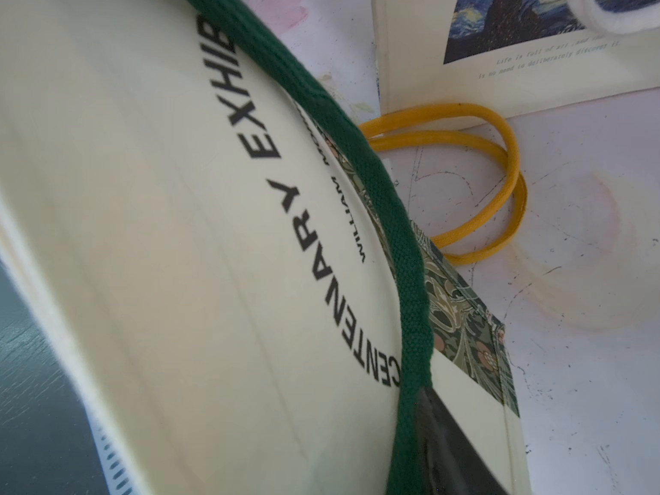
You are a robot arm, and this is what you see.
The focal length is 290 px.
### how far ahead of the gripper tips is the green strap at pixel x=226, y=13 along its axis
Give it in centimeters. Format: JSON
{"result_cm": 3.6}

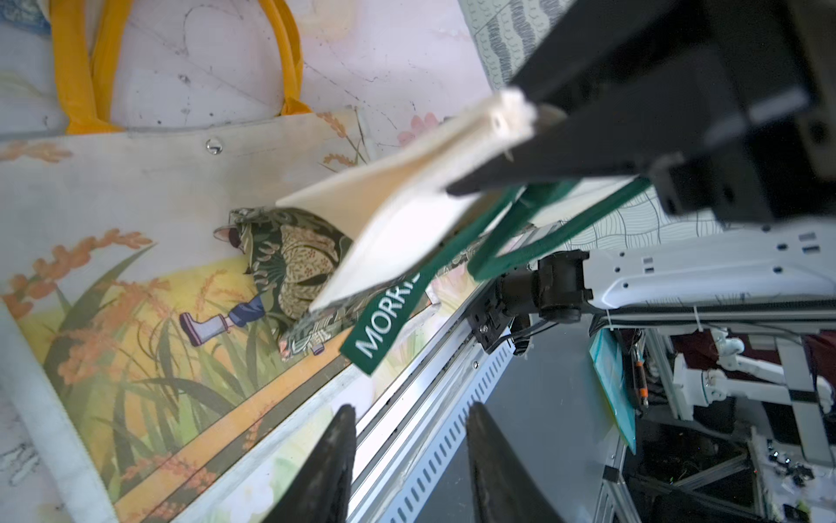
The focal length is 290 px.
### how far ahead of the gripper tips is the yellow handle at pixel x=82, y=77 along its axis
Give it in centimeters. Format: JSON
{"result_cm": 16.1}

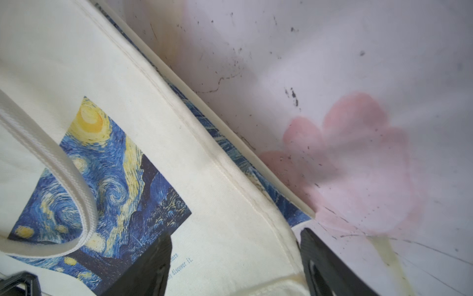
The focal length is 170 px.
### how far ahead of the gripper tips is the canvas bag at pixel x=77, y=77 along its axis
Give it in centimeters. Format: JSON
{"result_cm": 7.7}

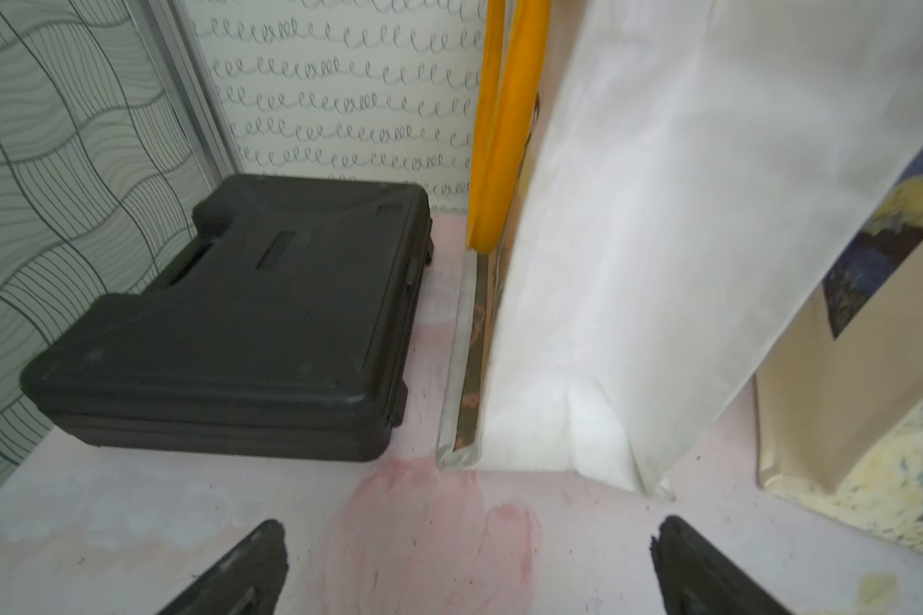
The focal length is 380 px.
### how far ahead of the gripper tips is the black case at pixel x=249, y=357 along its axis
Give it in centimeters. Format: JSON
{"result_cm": 10.6}

